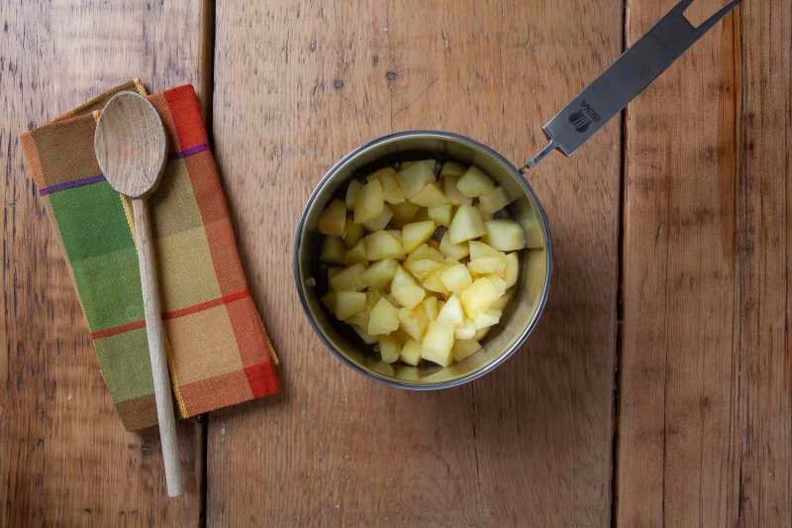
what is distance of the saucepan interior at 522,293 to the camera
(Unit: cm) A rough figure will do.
57 centimeters.
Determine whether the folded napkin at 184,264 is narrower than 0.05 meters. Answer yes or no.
No.
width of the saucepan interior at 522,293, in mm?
166 millimeters.
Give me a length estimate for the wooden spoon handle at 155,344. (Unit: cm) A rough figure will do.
21 centimeters.
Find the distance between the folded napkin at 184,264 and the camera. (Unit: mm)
603 millimeters.
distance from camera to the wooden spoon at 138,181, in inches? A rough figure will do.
23 inches.
